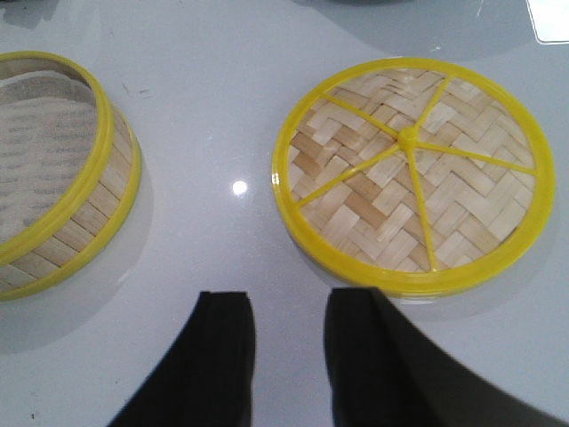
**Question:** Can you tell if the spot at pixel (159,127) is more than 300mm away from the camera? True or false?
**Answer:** True

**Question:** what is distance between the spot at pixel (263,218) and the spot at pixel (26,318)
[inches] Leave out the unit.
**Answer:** 8.3

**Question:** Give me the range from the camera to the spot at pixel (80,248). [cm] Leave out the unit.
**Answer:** 36.0

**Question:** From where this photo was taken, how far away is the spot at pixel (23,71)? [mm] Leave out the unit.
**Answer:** 420

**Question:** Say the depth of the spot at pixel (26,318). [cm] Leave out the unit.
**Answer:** 36.1

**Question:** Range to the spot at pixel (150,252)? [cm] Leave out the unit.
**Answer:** 37.3

